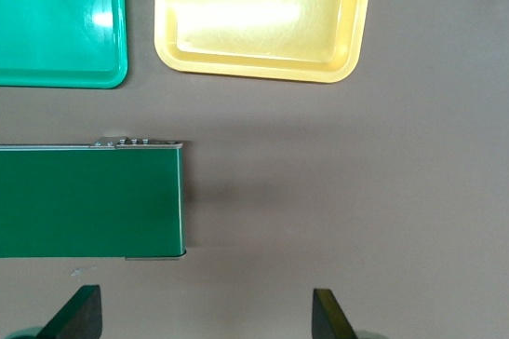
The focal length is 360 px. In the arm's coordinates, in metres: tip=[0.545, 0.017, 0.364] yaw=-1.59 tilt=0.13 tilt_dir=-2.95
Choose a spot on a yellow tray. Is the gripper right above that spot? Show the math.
Yellow tray: at (263, 6)
Going straight down, the gripper lands at: (217, 146)
Offset right in the picture ≈ 0.064 m
Offset up in the picture ≈ 0.188 m
Picture right, in the arm's axes = (cos(yaw), sin(yaw)) = (cos(-1.59), sin(-1.59)) = (-0.019, -1.000)
Picture up, in the arm's axes = (-sin(yaw), cos(yaw)) = (1.000, -0.019)
Move = offset right · picture right + offset up · picture up = 0.064 · (-0.019, -1.000) + 0.188 · (1.000, -0.019) = (0.187, -0.068) m
New position = tip + move = (0.545, 0.017) + (0.187, -0.068) = (0.732, -0.051) m
Distance to move = √(0.187² + (-0.068)²) = 0.199 m
Lined up (within 0.02 m)? 0.199 ≥ 0.02, so no
